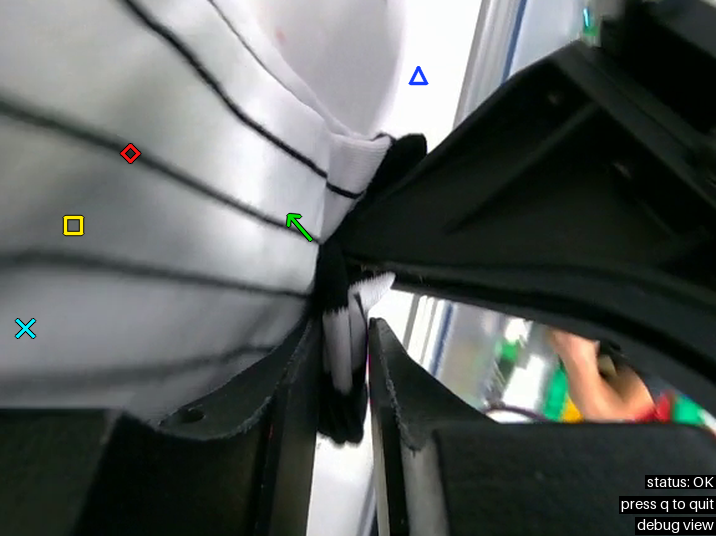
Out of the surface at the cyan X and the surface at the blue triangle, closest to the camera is the surface at the cyan X.
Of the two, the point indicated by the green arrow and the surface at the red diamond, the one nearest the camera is the surface at the red diamond.
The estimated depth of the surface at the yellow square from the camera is 7.6cm.
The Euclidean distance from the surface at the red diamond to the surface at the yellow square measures 1.5cm.
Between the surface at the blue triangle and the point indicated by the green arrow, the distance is 10.6cm.
